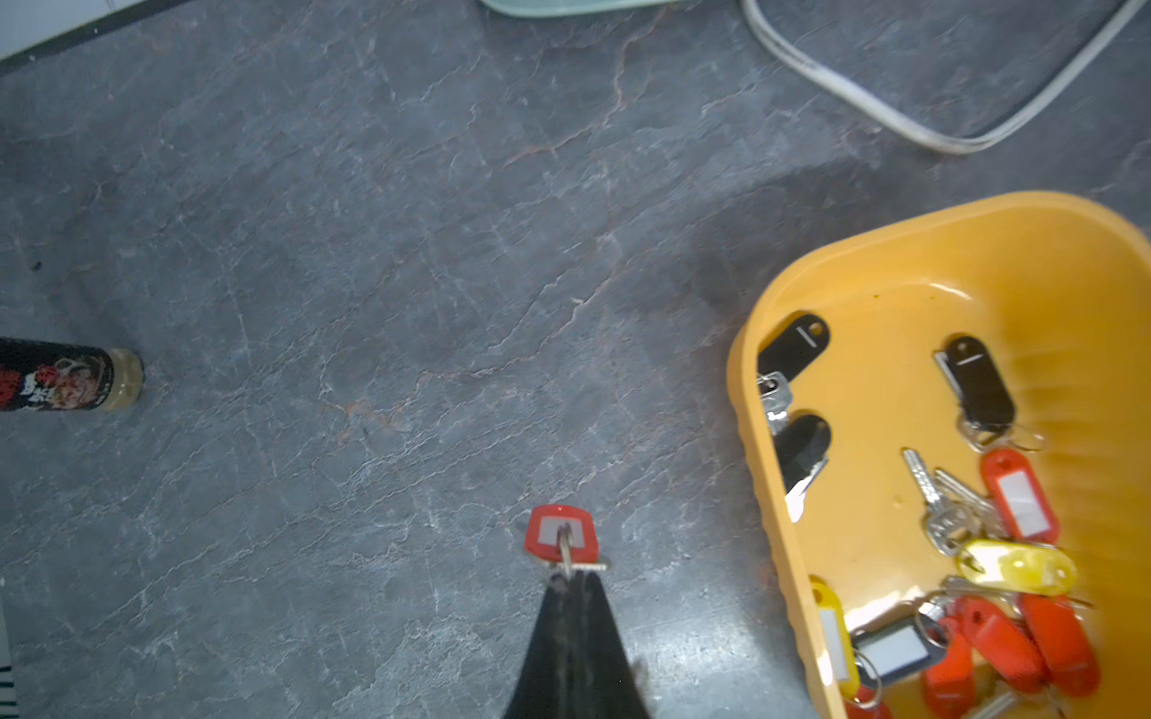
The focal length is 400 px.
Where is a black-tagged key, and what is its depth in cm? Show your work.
Position in the image: (897, 650)
Edge pixels: (860, 665), (945, 634)
Span in pixels = sqrt((945 - 860)**2 + (665 - 634)**2) = 90 px
True span ~ 4.5 cm
Depth = focal length * true span / span in pixels = 400 * 4.5 / 90 = 20.0 cm
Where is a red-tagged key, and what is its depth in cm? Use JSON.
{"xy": [1009, 475], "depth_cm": 20.8}
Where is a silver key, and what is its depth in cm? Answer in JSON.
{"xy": [985, 510], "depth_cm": 21.0}
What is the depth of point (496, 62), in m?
0.254
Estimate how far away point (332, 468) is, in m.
0.247
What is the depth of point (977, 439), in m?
0.213
